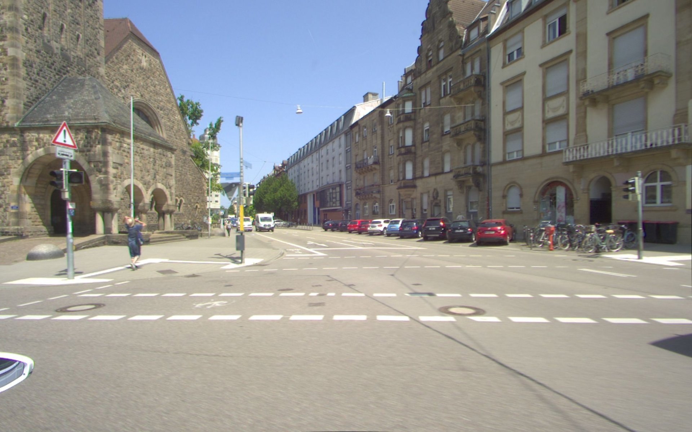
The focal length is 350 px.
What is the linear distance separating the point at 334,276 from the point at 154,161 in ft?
64.6

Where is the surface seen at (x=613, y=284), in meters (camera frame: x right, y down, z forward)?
(6.55, 1.47, 8.68)

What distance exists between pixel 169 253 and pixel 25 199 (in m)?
11.3

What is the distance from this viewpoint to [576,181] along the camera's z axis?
2199 cm

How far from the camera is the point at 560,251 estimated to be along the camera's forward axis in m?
17.3

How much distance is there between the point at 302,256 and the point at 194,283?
7661 millimetres

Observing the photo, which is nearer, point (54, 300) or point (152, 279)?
point (54, 300)

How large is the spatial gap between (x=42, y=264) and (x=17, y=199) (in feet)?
34.5

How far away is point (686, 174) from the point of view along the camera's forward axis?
16.9 m

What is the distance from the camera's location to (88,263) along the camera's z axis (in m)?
14.0

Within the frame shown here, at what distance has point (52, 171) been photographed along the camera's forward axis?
22.4 meters

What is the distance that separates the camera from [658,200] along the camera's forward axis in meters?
18.1

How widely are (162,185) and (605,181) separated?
96.5 feet

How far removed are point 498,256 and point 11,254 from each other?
22.9 metres

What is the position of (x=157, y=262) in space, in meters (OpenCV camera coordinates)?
(-7.81, 1.57, 14.61)

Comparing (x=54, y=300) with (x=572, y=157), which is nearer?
(x=54, y=300)

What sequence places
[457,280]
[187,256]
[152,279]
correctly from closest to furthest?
[457,280], [152,279], [187,256]

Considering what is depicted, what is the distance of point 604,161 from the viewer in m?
19.8

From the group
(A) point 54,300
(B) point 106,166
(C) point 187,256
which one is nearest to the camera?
(A) point 54,300

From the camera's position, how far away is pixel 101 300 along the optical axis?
7619 millimetres

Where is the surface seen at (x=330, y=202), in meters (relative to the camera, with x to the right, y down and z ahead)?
(-2.99, -3.50, 65.30)

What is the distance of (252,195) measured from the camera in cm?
1467
